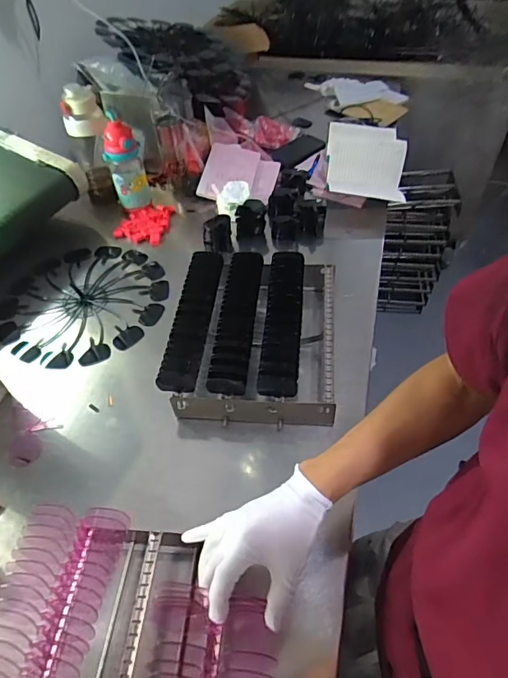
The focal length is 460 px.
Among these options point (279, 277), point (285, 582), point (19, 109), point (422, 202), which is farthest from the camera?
point (422, 202)

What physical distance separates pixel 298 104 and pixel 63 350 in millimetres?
1063

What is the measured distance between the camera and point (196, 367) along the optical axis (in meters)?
0.71

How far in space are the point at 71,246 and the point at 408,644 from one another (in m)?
0.95

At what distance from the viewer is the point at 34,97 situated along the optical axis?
1.15 m

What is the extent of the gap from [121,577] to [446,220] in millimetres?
1613

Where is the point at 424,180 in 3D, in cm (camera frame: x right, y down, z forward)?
(62.7, -58.2, 170.7)

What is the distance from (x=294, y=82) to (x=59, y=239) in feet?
3.35

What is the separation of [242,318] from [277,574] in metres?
0.39

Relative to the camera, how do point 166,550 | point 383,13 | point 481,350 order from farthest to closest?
point 383,13, point 166,550, point 481,350

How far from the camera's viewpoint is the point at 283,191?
1054 mm

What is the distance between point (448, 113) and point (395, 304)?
728 millimetres

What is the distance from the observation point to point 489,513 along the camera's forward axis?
33.4 cm

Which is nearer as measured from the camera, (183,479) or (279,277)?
(183,479)

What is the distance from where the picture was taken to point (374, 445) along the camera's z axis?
49.4 centimetres

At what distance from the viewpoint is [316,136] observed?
1325mm

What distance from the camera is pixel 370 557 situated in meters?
0.70

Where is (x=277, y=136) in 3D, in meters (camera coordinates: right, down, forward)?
(0.064, -0.551, 1.262)

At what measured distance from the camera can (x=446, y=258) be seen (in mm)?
2044

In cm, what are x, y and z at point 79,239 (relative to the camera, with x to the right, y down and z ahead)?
(-40.1, -22.8, 106.7)

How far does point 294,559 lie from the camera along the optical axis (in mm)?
463

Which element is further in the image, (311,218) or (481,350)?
(311,218)

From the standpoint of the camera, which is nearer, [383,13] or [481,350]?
[481,350]
